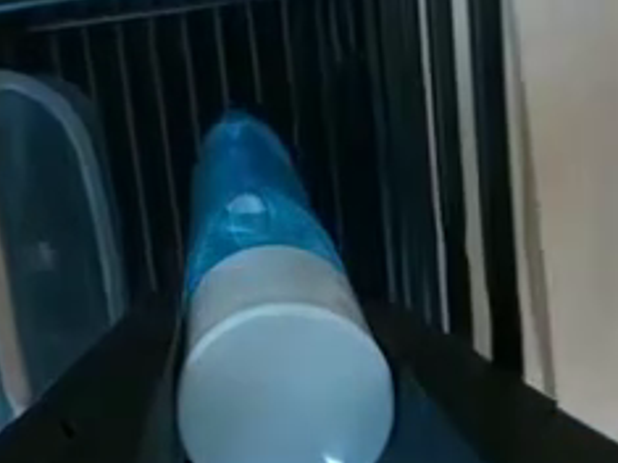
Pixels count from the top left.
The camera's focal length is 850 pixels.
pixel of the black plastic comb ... not in the image
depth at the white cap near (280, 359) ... 3 in
